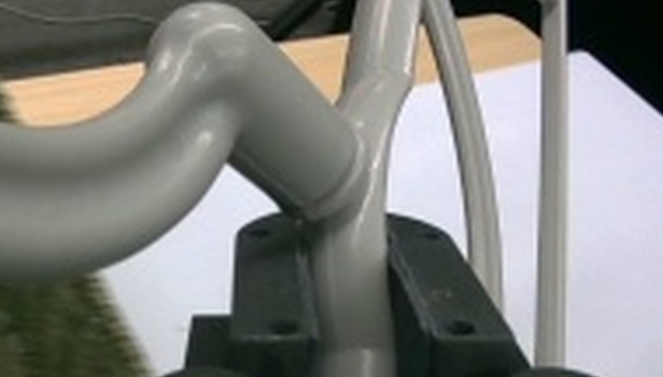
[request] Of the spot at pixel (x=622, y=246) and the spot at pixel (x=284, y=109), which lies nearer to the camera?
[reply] the spot at pixel (x=284, y=109)
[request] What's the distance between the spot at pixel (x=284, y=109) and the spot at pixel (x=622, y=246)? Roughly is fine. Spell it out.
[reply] fifty-four centimetres
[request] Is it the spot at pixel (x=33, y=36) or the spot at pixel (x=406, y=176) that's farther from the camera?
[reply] the spot at pixel (x=33, y=36)
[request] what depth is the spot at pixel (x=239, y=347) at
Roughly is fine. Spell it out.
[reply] eight centimetres
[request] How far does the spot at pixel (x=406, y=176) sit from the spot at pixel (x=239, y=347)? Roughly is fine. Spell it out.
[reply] forty-eight centimetres
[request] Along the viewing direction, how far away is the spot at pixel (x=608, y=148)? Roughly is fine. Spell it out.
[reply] sixty-six centimetres
